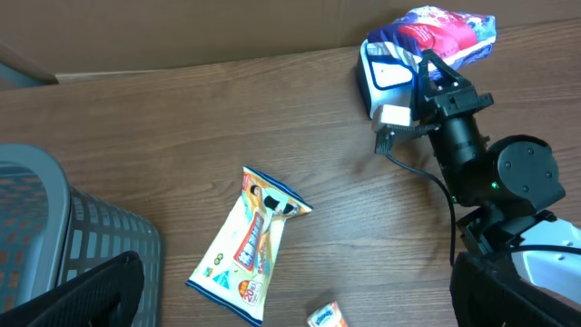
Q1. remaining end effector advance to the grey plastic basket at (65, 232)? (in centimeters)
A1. 12.6 centimeters.

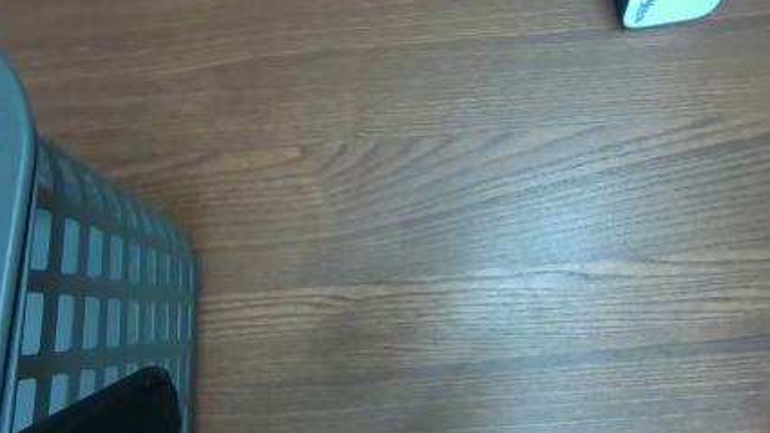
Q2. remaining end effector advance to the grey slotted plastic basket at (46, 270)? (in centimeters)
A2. 14.6 centimeters.

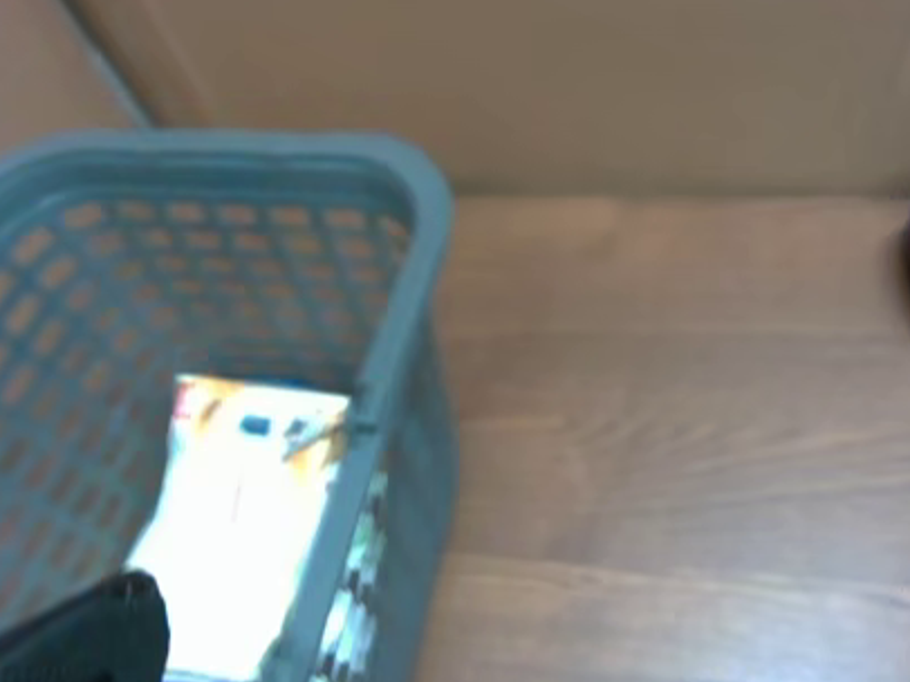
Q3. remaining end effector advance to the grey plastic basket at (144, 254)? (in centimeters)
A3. 33.3 centimeters.

